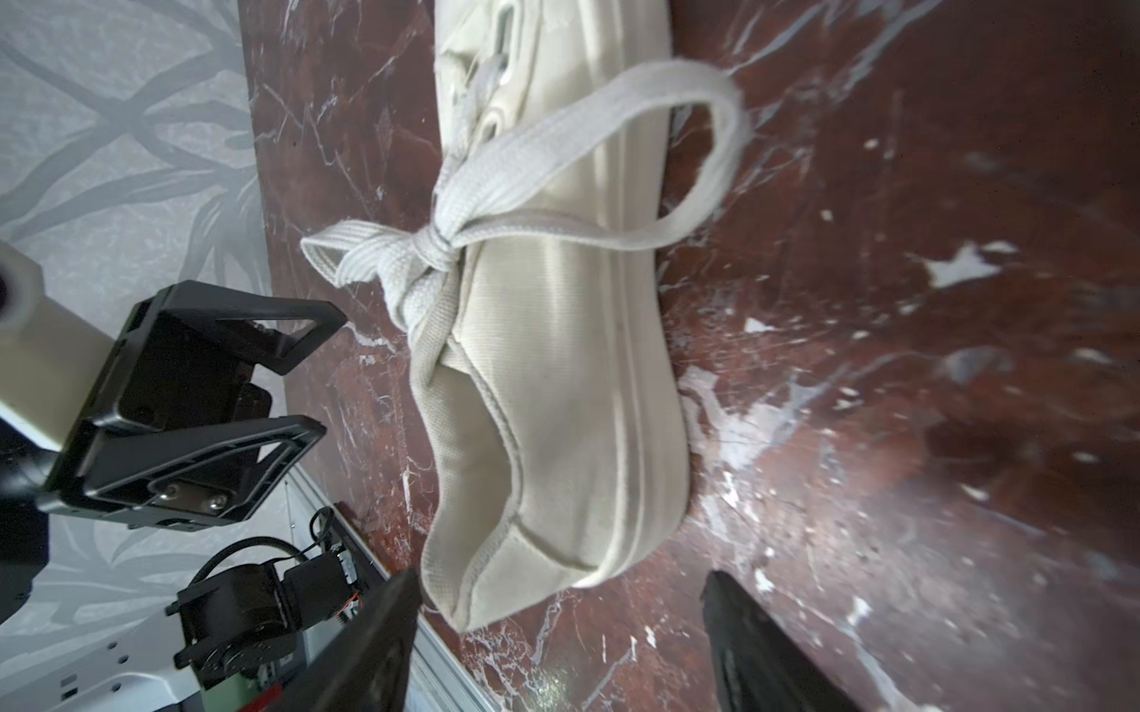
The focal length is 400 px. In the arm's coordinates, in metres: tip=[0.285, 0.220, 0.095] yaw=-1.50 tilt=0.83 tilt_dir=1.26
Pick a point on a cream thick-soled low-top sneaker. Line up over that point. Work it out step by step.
Cream thick-soled low-top sneaker: pixel (520, 290)
Spot straight below the gripper: (710, 466)
Gap right in the picture ≈ -0.034 m
Gap up in the picture ≈ 0.064 m
Picture right, in the arm's axes = (cos(yaw), sin(yaw)) = (cos(-1.50), sin(-1.50)) = (0.071, -0.997)
Picture up, in the arm's axes = (-sin(yaw), cos(yaw)) = (0.997, 0.071)
Move = gap right × picture right + gap up × picture up = -0.034 × (0.071, -0.997) + 0.064 × (0.997, 0.071) = (0.061, 0.038) m
New position = tip + move = (0.285, 0.220) + (0.061, 0.038) = (0.346, 0.258) m
Distance to move = √(0.061² + 0.038²) = 0.072 m
Lined up before moving (within 0.02 m)? 0.072 ≥ 0.02, so no
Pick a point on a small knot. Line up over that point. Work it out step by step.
Small knot: pixel (433, 248)
Spot straight below the gripper: (710, 466)
Gap right in the picture ≈ -0.055 m
Gap up in the picture ≈ 0.075 m
Picture right, in the arm's axes = (cos(yaw), sin(yaw)) = (cos(-1.50), sin(-1.50)) = (0.071, -0.997)
Picture up, in the arm's axes = (-sin(yaw), cos(yaw)) = (0.997, 0.071)
Move = gap right × picture right + gap up × picture up = -0.055 × (0.071, -0.997) + 0.075 × (0.997, 0.071) = (0.071, 0.060) m
New position = tip + move = (0.285, 0.220) + (0.071, 0.060) = (0.356, 0.280) m
Distance to move = √(0.071² + 0.060²) = 0.093 m
Lined up before moving (within 0.02 m)? 0.093 ≥ 0.02, so no
